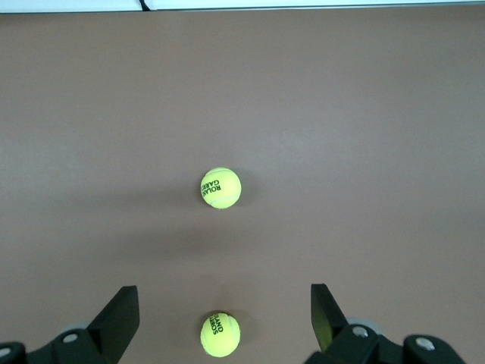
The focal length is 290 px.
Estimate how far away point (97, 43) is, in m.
0.508
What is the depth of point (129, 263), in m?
0.525
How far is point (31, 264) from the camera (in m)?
0.522
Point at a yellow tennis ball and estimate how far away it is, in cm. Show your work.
Pixel: (221, 331)
Edge pixels: (201, 334), (239, 334)
Apparent span = 239 − 201 = 38 px
Real span ≈ 6.4 cm
Distance = focal length × real span / apparent span = 290 × 6.4 / 38 = 48.8 cm
